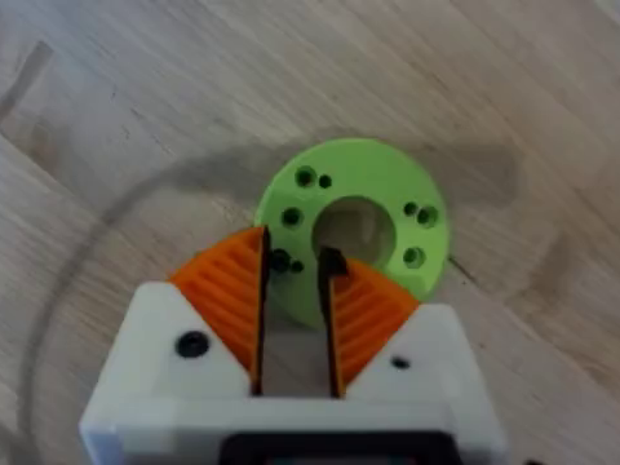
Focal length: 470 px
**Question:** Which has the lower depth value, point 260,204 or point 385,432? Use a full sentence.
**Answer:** Looking at point 260,204 and point 385,432, the camera sits closer to point 385,432.

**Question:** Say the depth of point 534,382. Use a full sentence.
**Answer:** From where the picture was taken, point 534,382 is about 25 centimetres away.

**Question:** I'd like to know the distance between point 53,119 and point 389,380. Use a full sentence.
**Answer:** Going straight from point 53,119 to point 389,380 covers 19 centimetres.

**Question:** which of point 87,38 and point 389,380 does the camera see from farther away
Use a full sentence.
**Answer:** Between point 389,380 and point 87,38, the one that lies farther from the camera is point 87,38.

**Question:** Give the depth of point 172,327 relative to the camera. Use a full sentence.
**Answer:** The camera sees point 172,327 at a depth of 15 centimetres.

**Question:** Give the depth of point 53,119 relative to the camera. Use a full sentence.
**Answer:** Point 53,119 sits 21 centimetres from the camera.

